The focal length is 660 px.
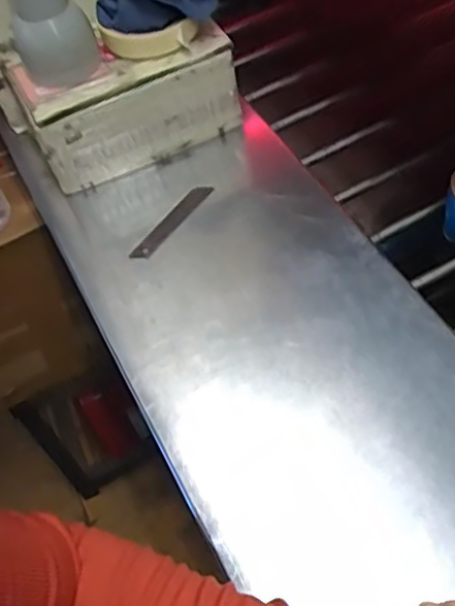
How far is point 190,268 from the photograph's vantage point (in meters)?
0.598

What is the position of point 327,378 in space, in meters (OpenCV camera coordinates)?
(0.076, 0.057, 0.496)

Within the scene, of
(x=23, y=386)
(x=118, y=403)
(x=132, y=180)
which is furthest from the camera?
(x=118, y=403)

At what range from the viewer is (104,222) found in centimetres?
67.5

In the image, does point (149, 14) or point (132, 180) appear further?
point (132, 180)

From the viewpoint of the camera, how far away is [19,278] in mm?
784

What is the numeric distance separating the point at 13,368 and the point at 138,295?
0.392 metres

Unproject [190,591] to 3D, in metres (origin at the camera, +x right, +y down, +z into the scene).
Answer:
(-0.020, 0.156, 0.354)

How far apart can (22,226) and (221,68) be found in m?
0.284

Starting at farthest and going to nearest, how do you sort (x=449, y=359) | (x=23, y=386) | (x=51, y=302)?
(x=23, y=386) → (x=51, y=302) → (x=449, y=359)

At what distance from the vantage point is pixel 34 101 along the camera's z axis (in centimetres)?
61.1

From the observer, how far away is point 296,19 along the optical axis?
34.07 inches

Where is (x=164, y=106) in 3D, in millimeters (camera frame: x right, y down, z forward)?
(-58, -181, 627)

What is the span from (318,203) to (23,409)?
61.9 centimetres

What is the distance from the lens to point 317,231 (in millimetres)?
600

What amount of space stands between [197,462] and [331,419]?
0.101m

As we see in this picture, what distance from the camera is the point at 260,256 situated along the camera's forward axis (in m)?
0.599

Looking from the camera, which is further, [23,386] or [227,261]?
[23,386]

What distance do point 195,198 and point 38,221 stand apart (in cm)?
21.7

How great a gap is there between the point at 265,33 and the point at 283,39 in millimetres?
23

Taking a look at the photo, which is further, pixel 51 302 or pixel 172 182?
pixel 51 302

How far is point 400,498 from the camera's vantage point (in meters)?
0.436

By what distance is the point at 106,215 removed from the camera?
0.673 meters
